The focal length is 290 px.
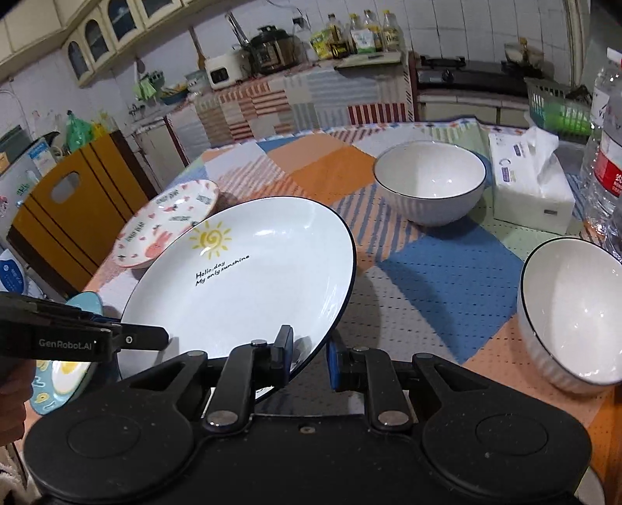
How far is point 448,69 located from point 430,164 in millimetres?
1072

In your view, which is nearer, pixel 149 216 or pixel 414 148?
pixel 414 148

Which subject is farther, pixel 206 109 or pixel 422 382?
pixel 206 109

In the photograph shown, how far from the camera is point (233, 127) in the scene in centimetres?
136.1

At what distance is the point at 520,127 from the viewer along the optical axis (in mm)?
393

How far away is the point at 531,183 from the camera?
0.709 feet

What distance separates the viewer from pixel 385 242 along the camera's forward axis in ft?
0.943

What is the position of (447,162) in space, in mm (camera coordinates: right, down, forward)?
(157, -121, 282)

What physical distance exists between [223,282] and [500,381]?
0.225m

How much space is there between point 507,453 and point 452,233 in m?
0.266

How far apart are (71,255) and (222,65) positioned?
1.302 m

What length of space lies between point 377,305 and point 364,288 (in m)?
0.023

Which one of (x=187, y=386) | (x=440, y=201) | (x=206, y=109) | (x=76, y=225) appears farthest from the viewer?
(x=206, y=109)

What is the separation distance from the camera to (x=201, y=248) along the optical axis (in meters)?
0.246

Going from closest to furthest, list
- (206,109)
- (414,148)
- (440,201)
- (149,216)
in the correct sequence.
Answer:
(440,201), (414,148), (149,216), (206,109)

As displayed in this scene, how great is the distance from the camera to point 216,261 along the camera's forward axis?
9.45 inches

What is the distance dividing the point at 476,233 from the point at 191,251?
278 mm

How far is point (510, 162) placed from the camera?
23.7cm

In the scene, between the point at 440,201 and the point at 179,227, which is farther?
the point at 179,227

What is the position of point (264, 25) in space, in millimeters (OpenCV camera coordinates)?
(-247, -1403, 1203)

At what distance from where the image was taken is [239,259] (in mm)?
233

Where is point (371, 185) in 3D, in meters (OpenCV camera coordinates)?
(0.084, -0.110, 0.362)

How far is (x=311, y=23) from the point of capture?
114.7cm
